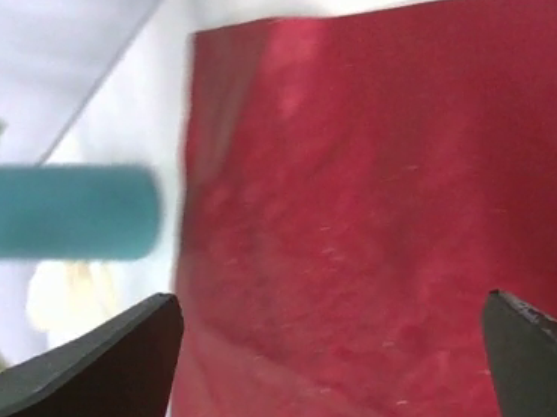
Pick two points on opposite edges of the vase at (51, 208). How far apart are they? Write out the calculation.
Physical span ≈ 8.3 cm
Endpoints: (51, 166), (51, 258)
Span in the image = 258 − 166 = 92 px
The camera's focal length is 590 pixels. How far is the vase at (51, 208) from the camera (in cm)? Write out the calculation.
Distance = focal length × physical span / span in the image = 590 × 8.3 / 92 = 53.2 cm
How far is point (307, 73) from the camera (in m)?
0.406
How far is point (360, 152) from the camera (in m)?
0.379
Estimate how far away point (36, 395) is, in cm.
8.4
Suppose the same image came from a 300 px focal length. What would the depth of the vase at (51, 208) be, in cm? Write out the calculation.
Distance = focal length × physical span / span in the image = 300 × 8.3 / 92 = 27.1 cm
